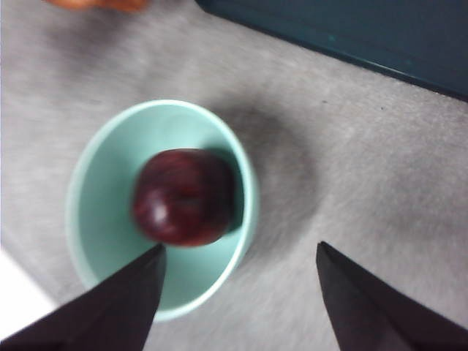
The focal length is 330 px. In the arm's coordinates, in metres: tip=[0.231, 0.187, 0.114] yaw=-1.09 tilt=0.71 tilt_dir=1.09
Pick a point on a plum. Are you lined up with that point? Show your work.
Plum: pixel (186, 196)
Going straight down, the gripper lands at: (304, 249)
Error right in the image ≈ -0.046 m
Error up in the image ≈ 0.027 m
Image right, in the arm's axes = (cos(yaw), sin(yaw)) = (cos(-1.09), sin(-1.09)) = (0.462, -0.887)
Image up, in the arm's axes = (-sin(yaw), cos(yaw)) = (0.887, 0.462)
Move = error right × image right + error up × image up = -0.046 × (0.462, -0.887) + 0.027 × (0.887, 0.462) = (0.003, 0.053) m
Target = tip + move = (0.231, 0.187) + (0.003, 0.053) = (0.234, 0.240) m
Distance to move = √(0.003² + 0.053²) = 0.053 m
Lined up (within 0.02 m)? 0.053 ≥ 0.02, so no
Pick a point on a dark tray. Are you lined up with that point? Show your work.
Dark tray: pixel (366, 29)
Going straight down, the gripper lands at: (304, 249)
Error right in the image ≈ 0.043 m
Error up in the image ≈ 0.133 m
Image right, in the arm's axes = (cos(yaw), sin(yaw)) = (cos(-1.09), sin(-1.09)) = (0.462, -0.887)
Image up, in the arm's axes = (-sin(yaw), cos(yaw)) = (0.887, 0.462)
Move = error right × image right + error up × image up = 0.043 × (0.462, -0.887) + 0.133 × (0.887, 0.462) = (0.138, 0.023) m
Target = tip + move = (0.231, 0.187) + (0.138, 0.023) = (0.369, 0.210) m
Distance to move = √(0.138² + 0.023²) = 0.140 m
Lined up (within 0.02 m)? 0.140 ≥ 0.02, so no
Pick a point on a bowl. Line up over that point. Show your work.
Bowl: pixel (98, 186)
Going straight down, the gripper lands at: (304, 249)
Error right in the image ≈ -0.110 m
Error up in the image ≈ 0.036 m
Image right, in the arm's axes = (cos(yaw), sin(yaw)) = (cos(-1.09), sin(-1.09)) = (0.462, -0.887)
Image up, in the arm's axes = (-sin(yaw), cos(yaw)) = (0.887, 0.462)
Move = error right × image right + error up × image up = -0.110 × (0.462, -0.887) + 0.036 × (0.887, 0.462) = (-0.019, 0.114) m
Target = tip + move = (0.231, 0.187) + (-0.019, 0.114) = (0.212, 0.301) m
Distance to move = √((-0.019)² + 0.114²) = 0.116 m
Already lined up (within 0.02 m)? 0.116 ≥ 0.02, so no
